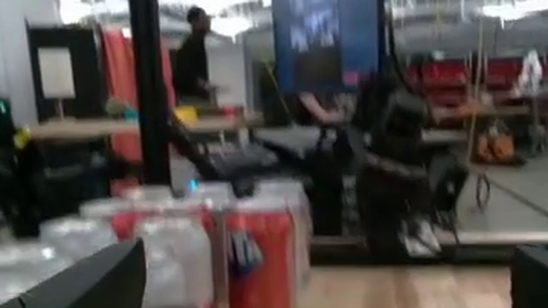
**Question:** Please report the distance between the lens and the surface at (x=6, y=125).
**Answer:** ~79.4 centimeters

**Question:** The surface at (x=37, y=31) is less than 150 centimeters from camera, true? Return a boolean.
**Answer:** False

**Question:** i need the depth for the surface at (x=365, y=253)
**Answer:** ~77.1 centimeters

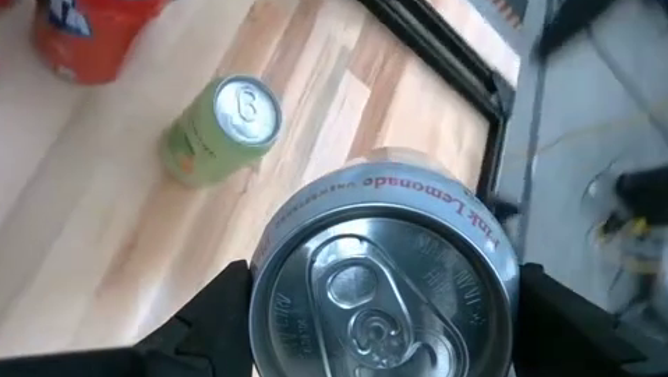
**Question:** Please report the distance between the lens and the surface at (x=364, y=11).
**Answer:** ~61.5 centimeters

**Question:** The surface at (x=350, y=175) is less than 7 centimeters from camera, true? Return a boolean.
**Answer:** False

**Question:** i need the depth for the surface at (x=148, y=83)
**Answer:** ~41.9 centimeters

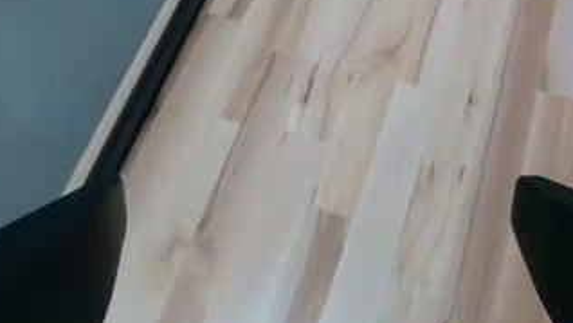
**Question:** Please report the distance between the lens and the surface at (x=563, y=35).
**Answer:** ~59.6 centimeters

**Question:** The surface at (x=85, y=208) is less than 7 centimeters from camera, true? Return a boolean.
**Answer:** False

**Question:** i need the depth for the surface at (x=555, y=78)
**Answer:** ~57.6 centimeters

